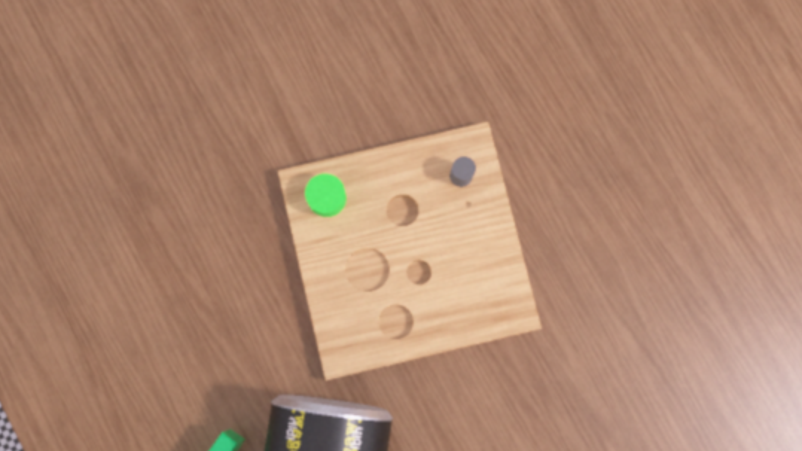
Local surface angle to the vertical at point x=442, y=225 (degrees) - 90 deg
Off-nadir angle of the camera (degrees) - 10 deg
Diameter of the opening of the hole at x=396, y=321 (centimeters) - 2 centimeters
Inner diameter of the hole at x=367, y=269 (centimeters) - 3 centimeters
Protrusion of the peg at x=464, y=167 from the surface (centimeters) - 2 centimeters
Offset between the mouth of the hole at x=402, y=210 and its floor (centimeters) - 1 centimeter
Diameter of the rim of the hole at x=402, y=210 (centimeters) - 2 centimeters
